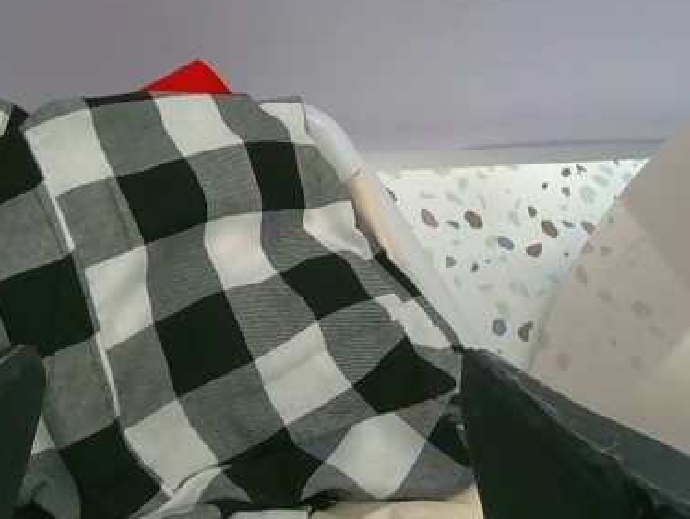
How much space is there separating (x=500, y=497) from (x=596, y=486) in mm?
38

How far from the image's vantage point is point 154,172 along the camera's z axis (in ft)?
1.175

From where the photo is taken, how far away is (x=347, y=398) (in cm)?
35.3

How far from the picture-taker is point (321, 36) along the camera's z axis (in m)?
0.510

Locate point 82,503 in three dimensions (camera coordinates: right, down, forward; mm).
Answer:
(-115, 106, 306)

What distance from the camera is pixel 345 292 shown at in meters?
0.389

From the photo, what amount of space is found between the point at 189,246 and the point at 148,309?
0.126ft

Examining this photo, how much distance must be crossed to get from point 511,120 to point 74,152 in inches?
17.22

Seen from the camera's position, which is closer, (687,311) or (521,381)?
(521,381)

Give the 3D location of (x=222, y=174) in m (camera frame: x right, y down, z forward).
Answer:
(-0.065, -0.045, 0.376)

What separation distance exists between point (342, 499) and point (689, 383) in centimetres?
17.0

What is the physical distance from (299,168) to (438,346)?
0.133m

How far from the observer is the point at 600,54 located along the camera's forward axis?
2.025ft

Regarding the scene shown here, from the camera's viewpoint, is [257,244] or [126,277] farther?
[257,244]

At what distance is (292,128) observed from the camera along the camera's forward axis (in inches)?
17.36

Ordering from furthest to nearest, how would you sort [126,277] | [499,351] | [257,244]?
[499,351], [257,244], [126,277]

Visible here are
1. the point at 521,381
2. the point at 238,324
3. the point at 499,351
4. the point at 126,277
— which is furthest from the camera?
the point at 499,351

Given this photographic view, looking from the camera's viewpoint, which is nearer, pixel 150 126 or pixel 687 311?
pixel 687 311

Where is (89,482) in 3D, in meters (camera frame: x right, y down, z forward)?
(-0.112, 0.098, 0.307)

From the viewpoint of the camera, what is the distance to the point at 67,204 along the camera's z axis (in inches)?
12.96

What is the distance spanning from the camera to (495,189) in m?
0.638

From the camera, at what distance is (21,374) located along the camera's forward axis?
0.430ft

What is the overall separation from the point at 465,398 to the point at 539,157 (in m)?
0.574
